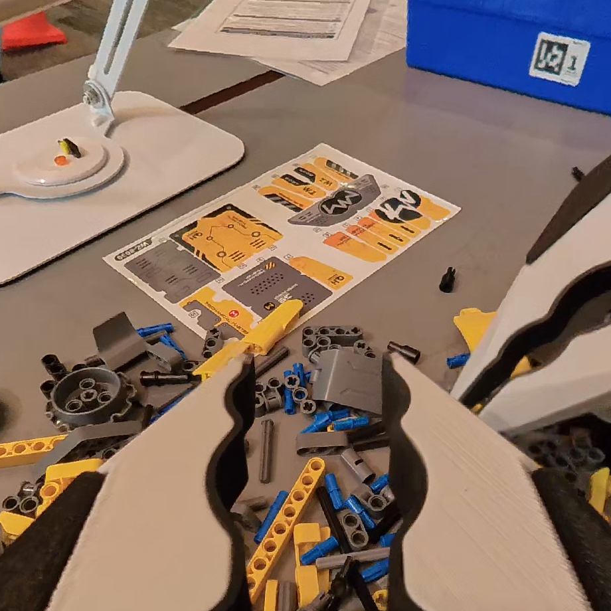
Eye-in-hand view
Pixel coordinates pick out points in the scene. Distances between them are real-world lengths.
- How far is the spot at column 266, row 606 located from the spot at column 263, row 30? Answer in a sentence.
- The estimated distance from the spot at column 263, row 30 to the spot at column 266, row 606 is 58.5 centimetres.
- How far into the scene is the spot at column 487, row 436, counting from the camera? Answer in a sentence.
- The spot at column 487, row 436 appears at a camera distance of 9.8 centimetres.
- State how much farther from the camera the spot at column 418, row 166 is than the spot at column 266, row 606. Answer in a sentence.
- Along the optical axis, the spot at column 418, row 166 lies beyond the spot at column 266, row 606 by 24.0 centimetres.
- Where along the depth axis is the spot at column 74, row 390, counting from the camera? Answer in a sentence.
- Relative to the camera, the spot at column 74, row 390 sits at a depth of 25.4 centimetres.
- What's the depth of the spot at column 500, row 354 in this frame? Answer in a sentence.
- Measured from the camera, the spot at column 500, row 354 is 19.1 centimetres away.
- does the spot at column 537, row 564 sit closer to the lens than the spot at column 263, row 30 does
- yes
